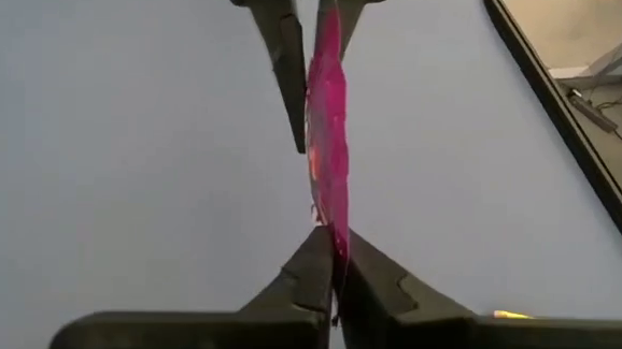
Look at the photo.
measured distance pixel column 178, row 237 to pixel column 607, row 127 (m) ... 2.277
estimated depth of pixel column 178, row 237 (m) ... 0.284
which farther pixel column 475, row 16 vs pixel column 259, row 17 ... pixel column 475, row 16
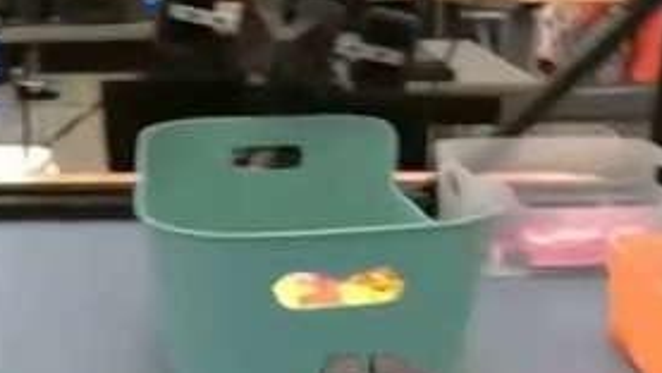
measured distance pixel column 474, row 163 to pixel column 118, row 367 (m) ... 0.407
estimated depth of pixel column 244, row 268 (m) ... 0.350
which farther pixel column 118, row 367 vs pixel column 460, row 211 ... pixel column 460, row 211
